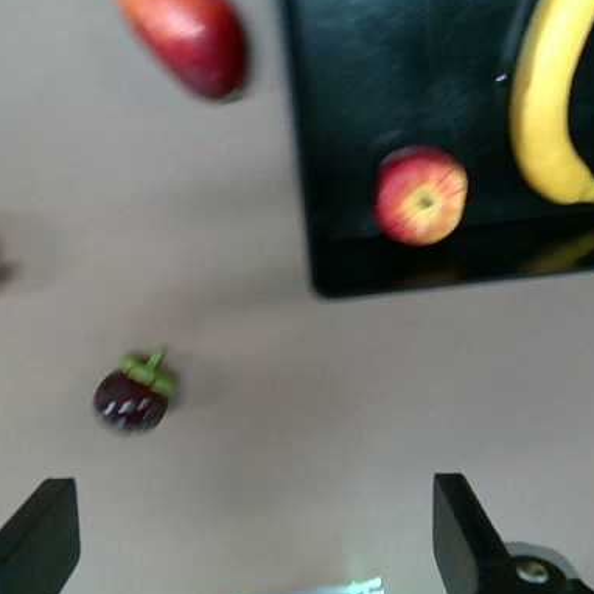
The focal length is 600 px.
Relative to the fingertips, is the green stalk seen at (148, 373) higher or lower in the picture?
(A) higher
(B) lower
A
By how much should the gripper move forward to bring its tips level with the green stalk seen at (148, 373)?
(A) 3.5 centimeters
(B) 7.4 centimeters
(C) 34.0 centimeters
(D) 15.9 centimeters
C
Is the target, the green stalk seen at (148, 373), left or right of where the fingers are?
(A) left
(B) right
A
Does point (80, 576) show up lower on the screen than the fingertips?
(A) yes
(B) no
A
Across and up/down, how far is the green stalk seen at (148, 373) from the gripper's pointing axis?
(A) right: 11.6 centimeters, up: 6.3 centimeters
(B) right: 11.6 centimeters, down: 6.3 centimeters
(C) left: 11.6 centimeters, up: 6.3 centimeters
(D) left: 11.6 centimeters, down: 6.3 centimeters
D
